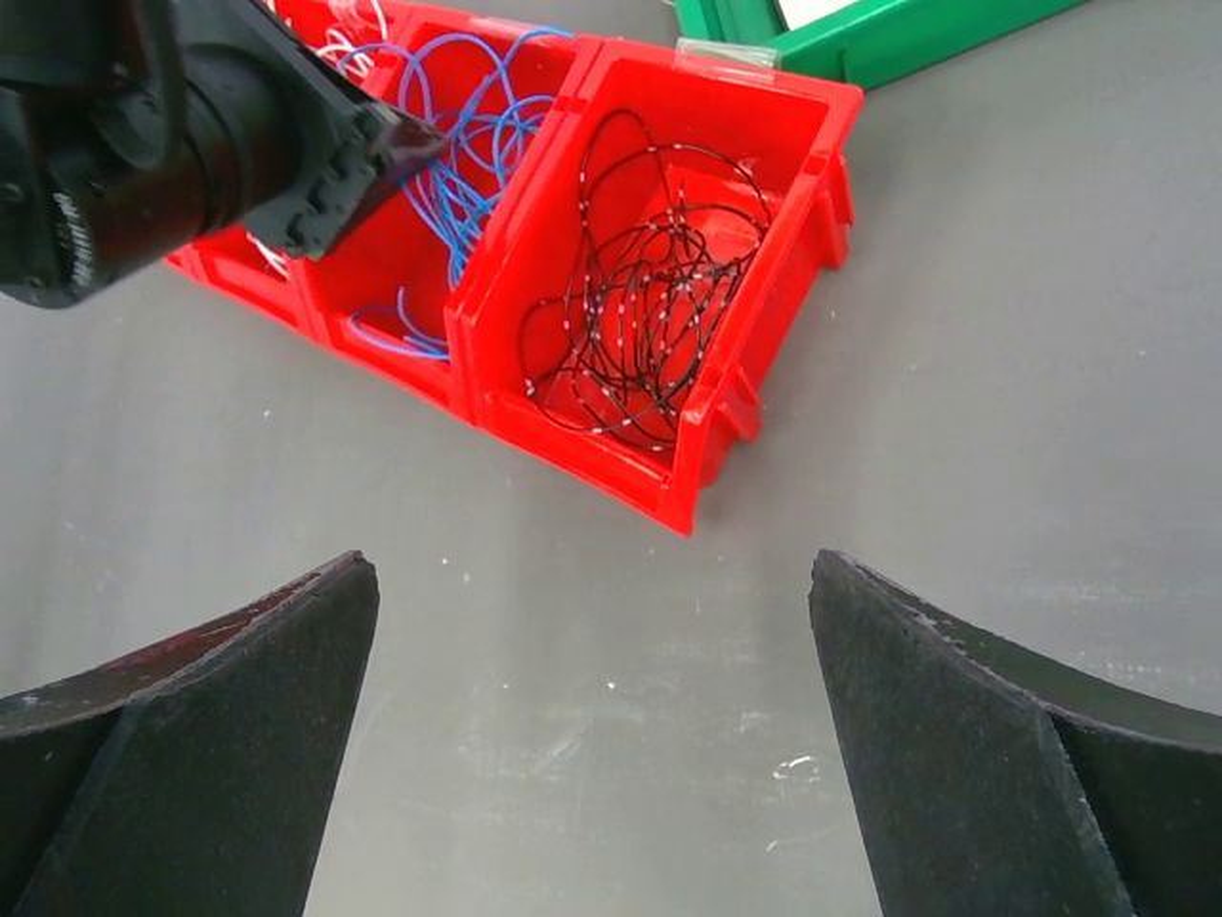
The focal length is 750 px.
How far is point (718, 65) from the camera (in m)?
0.298
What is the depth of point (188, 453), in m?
0.485
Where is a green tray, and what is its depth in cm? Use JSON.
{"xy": [871, 42], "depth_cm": 32.0}
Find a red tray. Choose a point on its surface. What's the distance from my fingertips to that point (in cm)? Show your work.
Where the fingertips would meet: at (592, 566), depth ≈ 14.9 cm
Red tray: at (778, 123), depth ≈ 30.8 cm
Ahead = object depth − fingertip depth = 30.8 − 14.9 = 15.9 cm
Right of the fingertips ≈ 7.3 cm
Down from the fingertips ≈ -16.1 cm
Straight-line distance = √(ahead² + right² + down²) = √(15.9² + 7.3² + (-16.1)²) = 23.8 cm
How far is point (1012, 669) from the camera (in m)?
0.088
